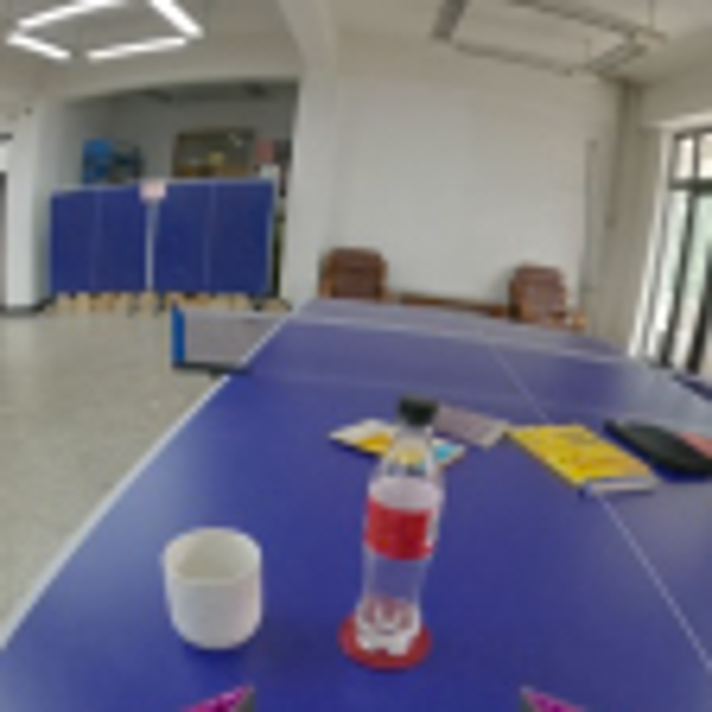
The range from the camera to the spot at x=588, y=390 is 1.6 m.
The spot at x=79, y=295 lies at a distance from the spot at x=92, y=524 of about 6.7 m.
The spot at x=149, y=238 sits 6.3 m from the camera.
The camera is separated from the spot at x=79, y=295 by 6.4 m.
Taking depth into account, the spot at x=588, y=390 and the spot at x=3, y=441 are 2.9 m apart.
